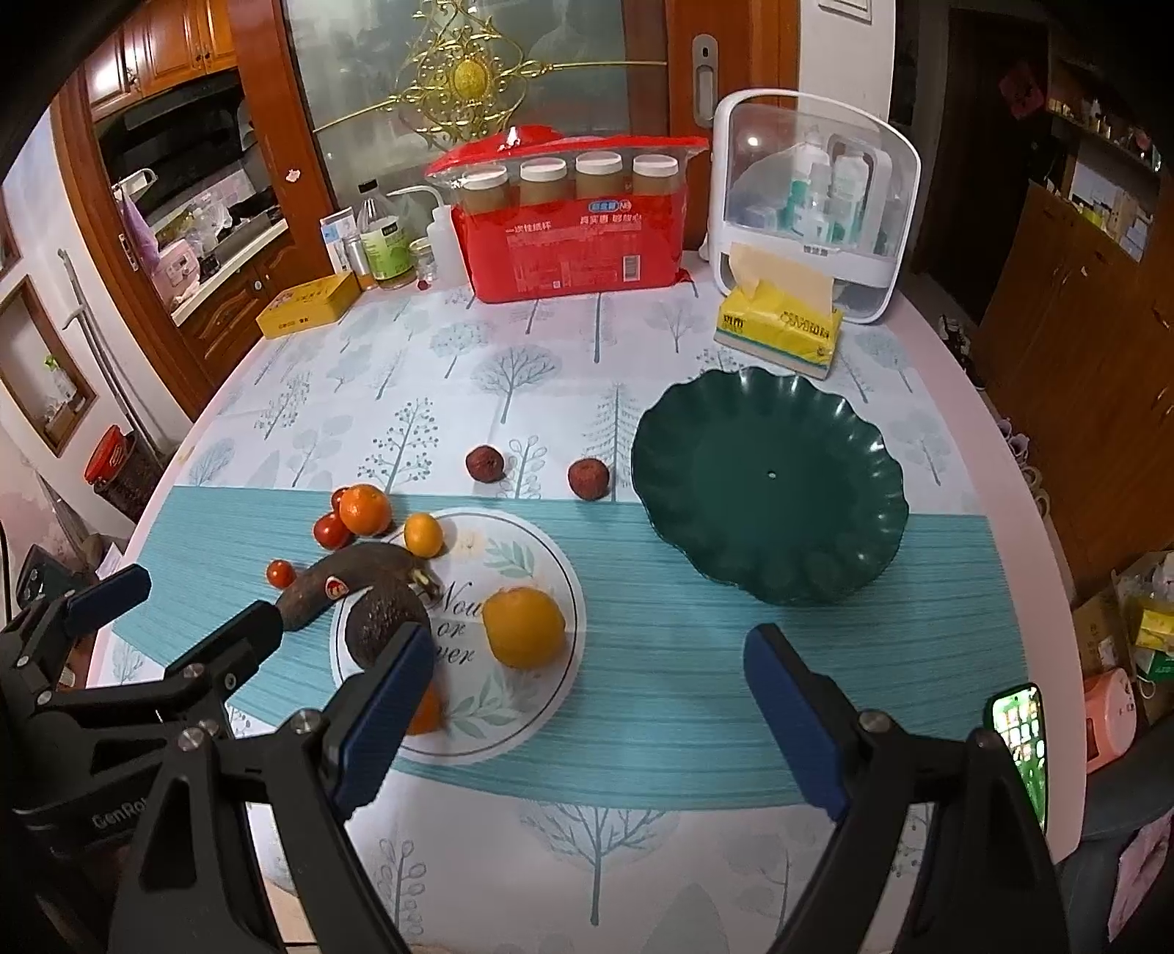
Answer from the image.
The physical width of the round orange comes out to 4.9 centimetres.
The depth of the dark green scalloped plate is 32.5 centimetres.
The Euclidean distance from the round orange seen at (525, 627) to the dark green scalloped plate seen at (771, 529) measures 19.8 centimetres.
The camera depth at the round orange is 25.7 centimetres.
